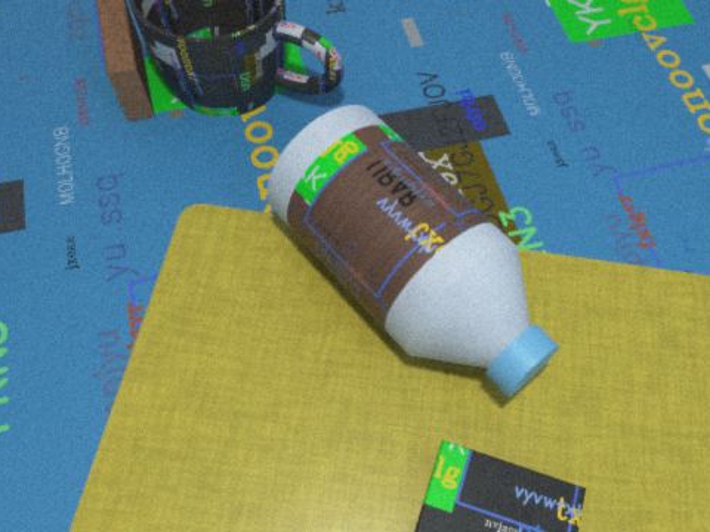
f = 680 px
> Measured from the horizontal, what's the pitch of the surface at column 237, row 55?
88°
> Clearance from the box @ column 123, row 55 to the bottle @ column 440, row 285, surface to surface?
102mm
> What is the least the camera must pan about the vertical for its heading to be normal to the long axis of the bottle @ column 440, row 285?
50°
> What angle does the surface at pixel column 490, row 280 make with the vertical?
53°
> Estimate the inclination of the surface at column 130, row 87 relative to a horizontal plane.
90°
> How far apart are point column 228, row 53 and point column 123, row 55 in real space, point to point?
58mm
